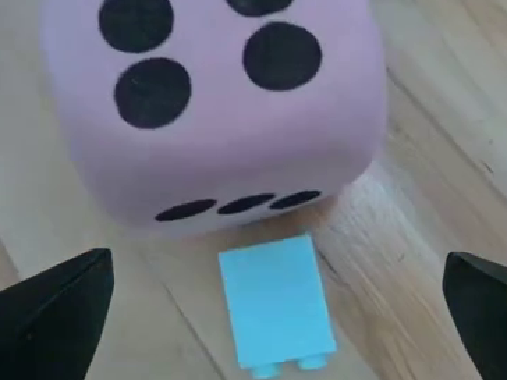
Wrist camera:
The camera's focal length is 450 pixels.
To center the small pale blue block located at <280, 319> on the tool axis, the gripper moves 0.2 centimetres right and 3.6 centimetres down.
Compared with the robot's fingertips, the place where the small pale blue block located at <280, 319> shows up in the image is lower.
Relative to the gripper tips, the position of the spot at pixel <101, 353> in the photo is lower.
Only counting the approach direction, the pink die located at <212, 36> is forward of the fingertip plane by 1.0 centimetres.
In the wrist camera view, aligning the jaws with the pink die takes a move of 1.7 centimetres left and 5.3 centimetres up.
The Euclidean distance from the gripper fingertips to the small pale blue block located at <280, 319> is 4.6 centimetres.
